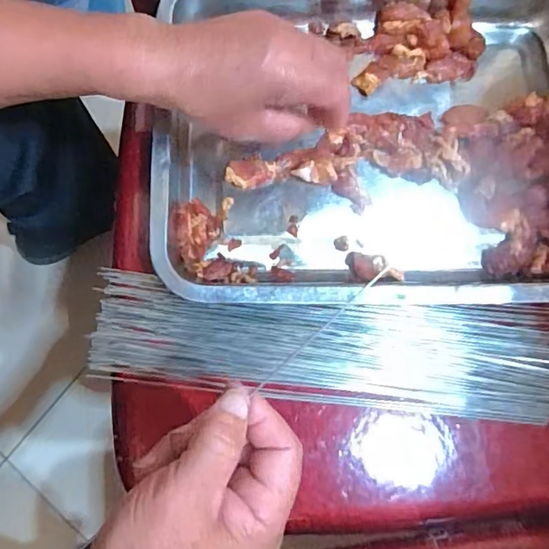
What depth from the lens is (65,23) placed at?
0.28m

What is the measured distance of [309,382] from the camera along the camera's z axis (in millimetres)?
377

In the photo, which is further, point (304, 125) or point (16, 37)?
point (304, 125)

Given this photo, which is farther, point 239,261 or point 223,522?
point 239,261

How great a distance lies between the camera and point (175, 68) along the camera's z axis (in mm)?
281

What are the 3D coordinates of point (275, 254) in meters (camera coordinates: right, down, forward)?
(-0.001, -0.017, 0.388)

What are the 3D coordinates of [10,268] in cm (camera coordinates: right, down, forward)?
(-42.4, -1.0, 77.1)

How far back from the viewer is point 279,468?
25.6 cm

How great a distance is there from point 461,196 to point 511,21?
0.569 ft

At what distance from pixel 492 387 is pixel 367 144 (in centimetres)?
19.7

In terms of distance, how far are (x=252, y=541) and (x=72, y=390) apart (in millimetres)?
599

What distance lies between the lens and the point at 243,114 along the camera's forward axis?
300 mm

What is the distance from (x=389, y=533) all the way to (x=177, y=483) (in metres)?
0.21

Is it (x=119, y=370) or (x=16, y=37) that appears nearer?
(x=16, y=37)

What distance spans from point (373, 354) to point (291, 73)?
0.673ft

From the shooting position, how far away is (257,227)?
385mm

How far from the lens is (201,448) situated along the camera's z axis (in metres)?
0.24

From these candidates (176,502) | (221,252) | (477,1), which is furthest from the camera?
(477,1)

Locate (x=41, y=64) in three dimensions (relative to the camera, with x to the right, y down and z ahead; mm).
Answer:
(-138, -124, 275)

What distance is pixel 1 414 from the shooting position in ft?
2.42

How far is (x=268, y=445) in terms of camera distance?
26.1 cm

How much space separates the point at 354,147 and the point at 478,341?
168 millimetres

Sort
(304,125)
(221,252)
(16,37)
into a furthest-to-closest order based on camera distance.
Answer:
1. (221,252)
2. (304,125)
3. (16,37)
